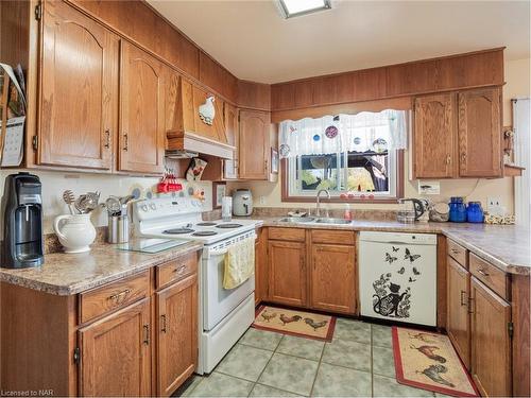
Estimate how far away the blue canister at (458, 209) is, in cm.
260.7
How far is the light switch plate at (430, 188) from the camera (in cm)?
274.9
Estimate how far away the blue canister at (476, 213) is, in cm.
254.9
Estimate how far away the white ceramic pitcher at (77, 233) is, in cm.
146.5
